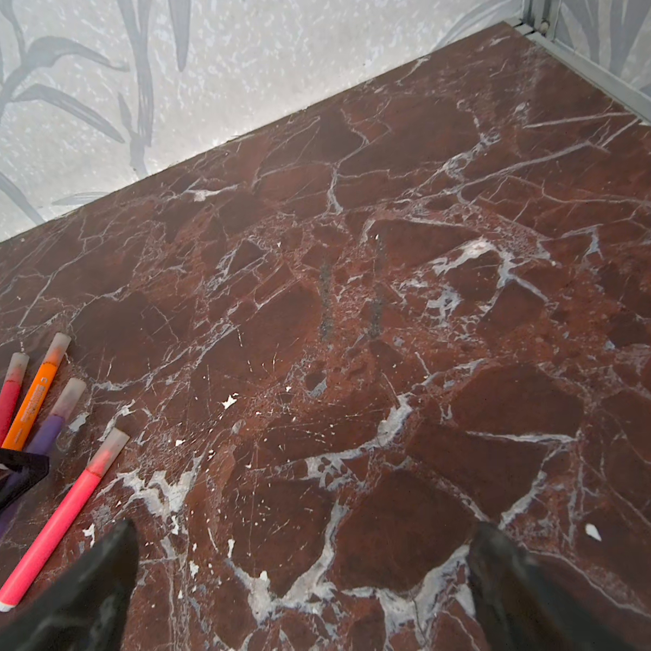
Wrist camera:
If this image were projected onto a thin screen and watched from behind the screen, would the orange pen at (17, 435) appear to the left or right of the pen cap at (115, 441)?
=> right
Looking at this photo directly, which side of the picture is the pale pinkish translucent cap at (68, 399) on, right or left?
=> left
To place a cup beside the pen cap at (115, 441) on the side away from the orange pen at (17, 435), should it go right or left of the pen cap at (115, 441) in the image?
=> right
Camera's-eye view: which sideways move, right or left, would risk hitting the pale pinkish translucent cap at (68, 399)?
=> left
